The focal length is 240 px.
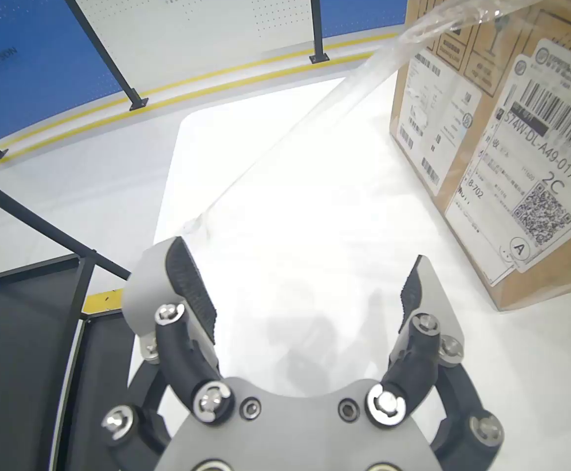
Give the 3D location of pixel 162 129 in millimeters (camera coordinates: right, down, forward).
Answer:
(-823, -709, 1605)

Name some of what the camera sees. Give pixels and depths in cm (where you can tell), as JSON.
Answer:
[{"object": "box", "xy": [469, 83], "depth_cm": 14.3}, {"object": "clear strip", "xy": [322, 108]}]

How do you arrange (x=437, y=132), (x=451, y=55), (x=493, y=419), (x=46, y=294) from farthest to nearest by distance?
(x=46, y=294), (x=437, y=132), (x=451, y=55), (x=493, y=419)

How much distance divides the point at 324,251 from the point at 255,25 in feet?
6.922

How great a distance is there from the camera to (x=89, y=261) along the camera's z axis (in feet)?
1.754

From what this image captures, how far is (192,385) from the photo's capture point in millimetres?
65

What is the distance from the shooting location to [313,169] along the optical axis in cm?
27.9

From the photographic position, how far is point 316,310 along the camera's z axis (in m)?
0.189

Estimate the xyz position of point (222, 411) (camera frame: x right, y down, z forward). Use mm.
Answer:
(-15, 42, 54)

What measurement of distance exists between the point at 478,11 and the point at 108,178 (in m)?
1.717

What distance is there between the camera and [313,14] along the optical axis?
162.9cm

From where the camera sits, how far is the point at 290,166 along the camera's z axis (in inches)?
11.41

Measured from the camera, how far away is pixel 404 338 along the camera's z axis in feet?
0.256

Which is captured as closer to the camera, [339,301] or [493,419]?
[493,419]

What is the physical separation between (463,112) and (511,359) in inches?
6.89

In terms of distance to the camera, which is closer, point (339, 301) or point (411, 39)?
point (411, 39)

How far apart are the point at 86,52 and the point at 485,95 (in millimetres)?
2297

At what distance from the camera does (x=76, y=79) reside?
164.1cm
